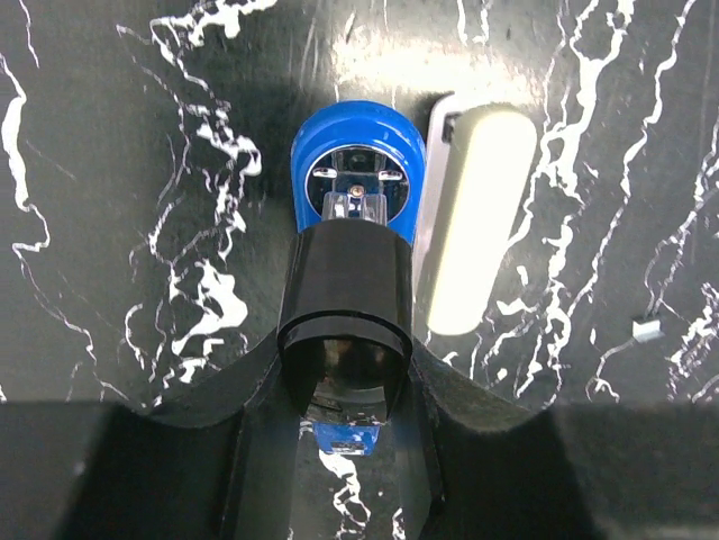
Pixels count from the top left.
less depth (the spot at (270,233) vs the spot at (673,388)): the spot at (270,233)
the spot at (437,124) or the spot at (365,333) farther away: the spot at (437,124)
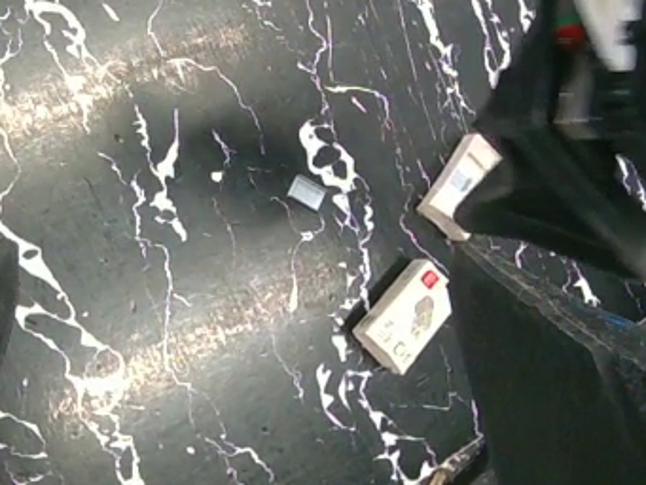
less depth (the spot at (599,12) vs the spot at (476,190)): the spot at (599,12)
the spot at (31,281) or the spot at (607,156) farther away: the spot at (31,281)
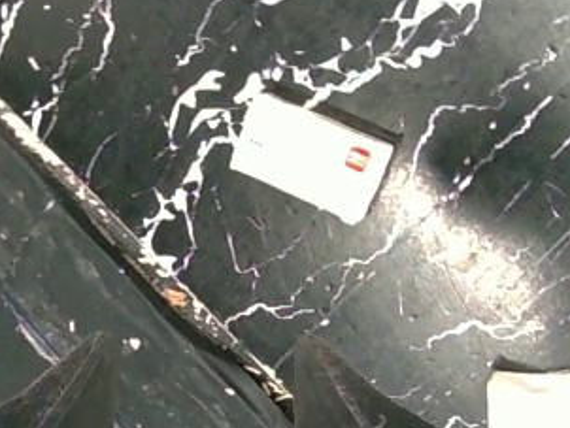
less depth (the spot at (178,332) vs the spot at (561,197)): the spot at (561,197)
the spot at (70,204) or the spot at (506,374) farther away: the spot at (70,204)
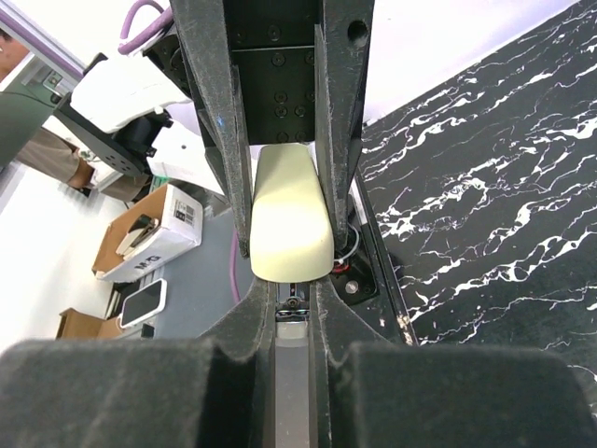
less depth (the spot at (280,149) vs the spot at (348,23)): the spot at (348,23)
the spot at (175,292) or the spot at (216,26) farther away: the spot at (175,292)
